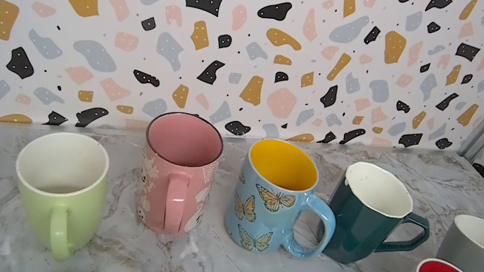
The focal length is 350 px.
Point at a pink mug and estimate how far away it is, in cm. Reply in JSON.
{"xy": [182, 152], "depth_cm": 42.5}
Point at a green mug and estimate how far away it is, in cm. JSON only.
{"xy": [62, 163], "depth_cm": 37.1}
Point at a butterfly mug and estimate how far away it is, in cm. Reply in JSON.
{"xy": [275, 159], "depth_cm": 43.5}
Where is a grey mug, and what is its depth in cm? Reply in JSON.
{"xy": [470, 242], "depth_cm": 39.9}
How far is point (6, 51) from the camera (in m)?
0.46
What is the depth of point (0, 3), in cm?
42.3
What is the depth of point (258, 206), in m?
0.39
